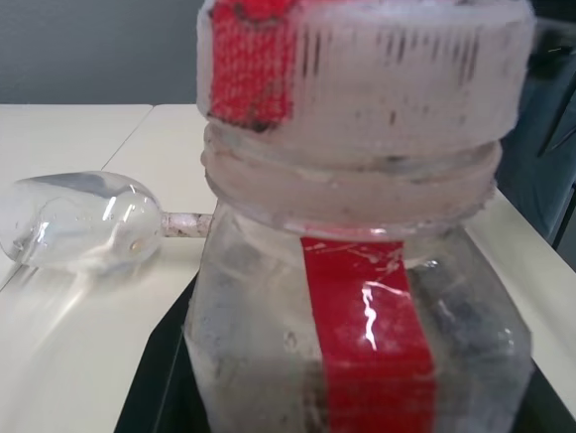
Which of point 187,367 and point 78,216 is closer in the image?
point 187,367

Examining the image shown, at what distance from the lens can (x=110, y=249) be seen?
0.251 meters

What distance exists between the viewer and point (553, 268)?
283mm

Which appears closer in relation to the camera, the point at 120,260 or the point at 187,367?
the point at 187,367

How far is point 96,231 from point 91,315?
0.172ft

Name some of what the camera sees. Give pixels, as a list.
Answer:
- wine glass (76, 232)

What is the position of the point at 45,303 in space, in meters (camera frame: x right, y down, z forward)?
(-0.158, 0.057, 0.251)

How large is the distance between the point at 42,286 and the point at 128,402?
25.2 cm

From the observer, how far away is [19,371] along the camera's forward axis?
21.0cm

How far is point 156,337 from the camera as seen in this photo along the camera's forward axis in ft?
0.227

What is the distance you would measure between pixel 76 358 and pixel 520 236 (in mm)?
327

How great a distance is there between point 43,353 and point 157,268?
0.279ft

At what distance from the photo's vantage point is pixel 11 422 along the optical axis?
187 mm

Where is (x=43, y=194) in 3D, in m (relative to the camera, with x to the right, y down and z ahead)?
(-0.156, -0.014, 0.245)

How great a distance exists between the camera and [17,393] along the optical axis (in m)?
0.200

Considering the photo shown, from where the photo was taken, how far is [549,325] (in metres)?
0.240

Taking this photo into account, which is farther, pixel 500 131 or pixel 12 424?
pixel 12 424

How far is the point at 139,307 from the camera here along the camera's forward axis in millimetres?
249
